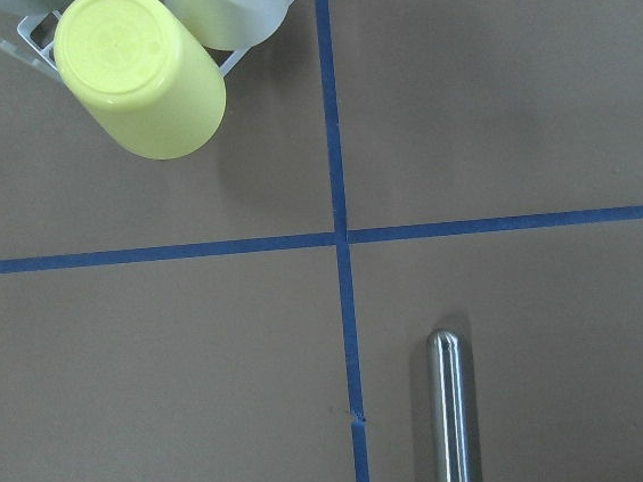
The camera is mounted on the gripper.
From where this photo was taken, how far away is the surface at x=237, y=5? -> 278 mm.
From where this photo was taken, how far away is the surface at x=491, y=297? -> 389 mm.
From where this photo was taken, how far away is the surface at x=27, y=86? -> 400 mm.
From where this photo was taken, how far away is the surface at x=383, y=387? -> 392 mm.
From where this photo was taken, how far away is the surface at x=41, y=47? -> 397 mm.
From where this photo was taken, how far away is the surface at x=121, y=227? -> 398 mm.
